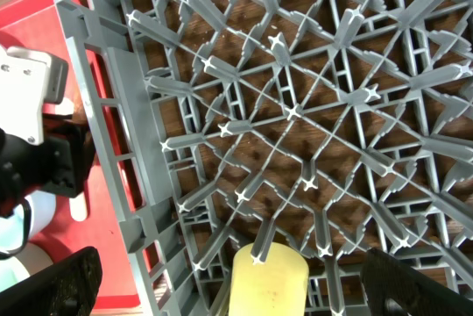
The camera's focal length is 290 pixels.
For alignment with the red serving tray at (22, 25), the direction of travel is left.
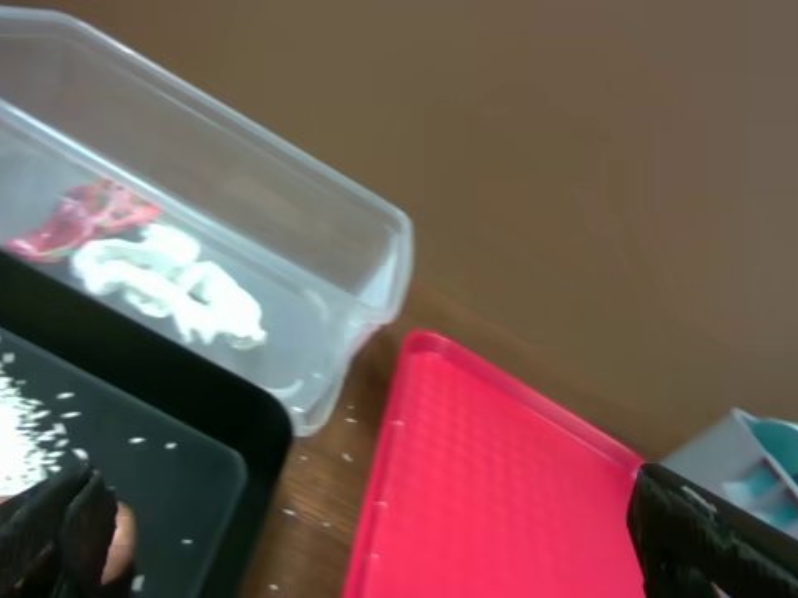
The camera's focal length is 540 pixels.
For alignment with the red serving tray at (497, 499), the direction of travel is right.
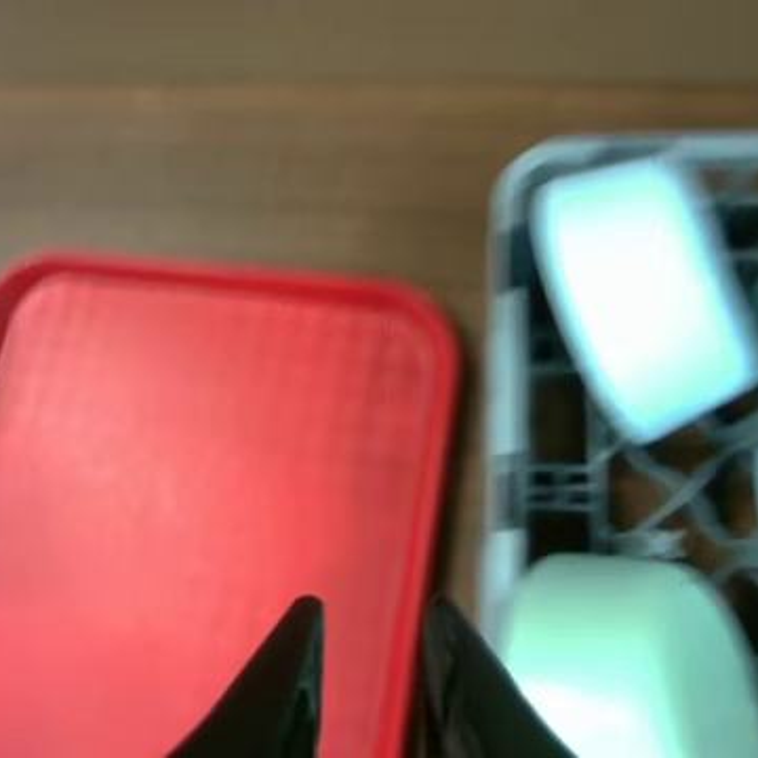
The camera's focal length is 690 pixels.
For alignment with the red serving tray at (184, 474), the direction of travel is left.
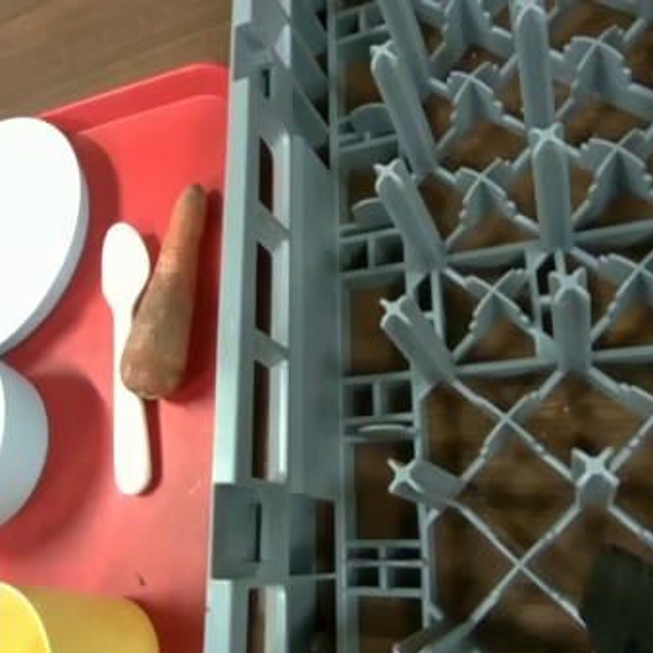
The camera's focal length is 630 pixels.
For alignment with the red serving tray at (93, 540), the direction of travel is left.
